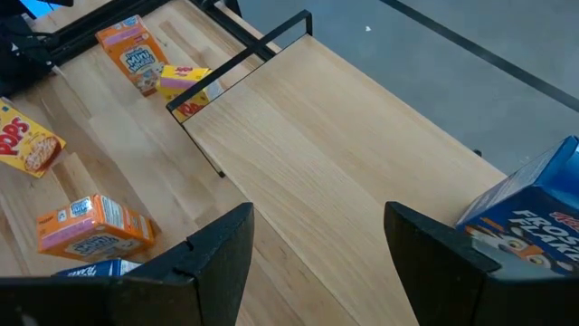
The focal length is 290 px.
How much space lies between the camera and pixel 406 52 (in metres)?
1.689

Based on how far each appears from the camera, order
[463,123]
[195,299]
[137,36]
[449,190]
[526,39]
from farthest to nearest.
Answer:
[526,39] > [463,123] > [137,36] > [449,190] > [195,299]

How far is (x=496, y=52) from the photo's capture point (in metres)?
1.637

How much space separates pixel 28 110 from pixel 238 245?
2.283ft

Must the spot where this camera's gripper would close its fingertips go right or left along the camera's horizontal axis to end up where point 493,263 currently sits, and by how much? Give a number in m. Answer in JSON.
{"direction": "right", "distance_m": 0.031}

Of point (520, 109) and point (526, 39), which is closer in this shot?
point (520, 109)

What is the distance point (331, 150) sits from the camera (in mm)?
306

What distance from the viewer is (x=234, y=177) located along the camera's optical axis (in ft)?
0.989

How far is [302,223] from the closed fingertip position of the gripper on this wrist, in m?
0.170

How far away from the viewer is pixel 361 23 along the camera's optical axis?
1828mm

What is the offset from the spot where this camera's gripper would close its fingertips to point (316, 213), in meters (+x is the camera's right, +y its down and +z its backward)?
(0.009, 0.029, -0.170)

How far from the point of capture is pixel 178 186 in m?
0.464

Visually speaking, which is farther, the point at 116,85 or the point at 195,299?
the point at 116,85

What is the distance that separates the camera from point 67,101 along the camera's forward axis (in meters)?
0.560

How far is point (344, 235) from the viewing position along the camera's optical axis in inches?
10.53

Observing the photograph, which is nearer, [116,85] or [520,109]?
[116,85]

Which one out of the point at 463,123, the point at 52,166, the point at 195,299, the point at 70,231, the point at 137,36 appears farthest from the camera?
the point at 463,123

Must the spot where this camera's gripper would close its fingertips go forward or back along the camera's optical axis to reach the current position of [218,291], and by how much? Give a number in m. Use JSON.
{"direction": "back", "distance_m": 0.037}

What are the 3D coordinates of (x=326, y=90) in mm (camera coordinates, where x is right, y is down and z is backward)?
(36, -85, -339)

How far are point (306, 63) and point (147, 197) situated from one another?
319 millimetres

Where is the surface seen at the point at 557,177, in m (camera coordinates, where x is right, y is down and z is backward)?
(0.135, 0.007, -0.150)

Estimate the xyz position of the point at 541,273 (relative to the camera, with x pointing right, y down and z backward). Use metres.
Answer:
(0.048, 0.021, -0.057)

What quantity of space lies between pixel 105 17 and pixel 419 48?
159.0 cm

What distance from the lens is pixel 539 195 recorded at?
153mm

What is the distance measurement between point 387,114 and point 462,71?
158.2 cm

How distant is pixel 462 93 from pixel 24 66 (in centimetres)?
171.6

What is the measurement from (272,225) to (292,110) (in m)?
0.130
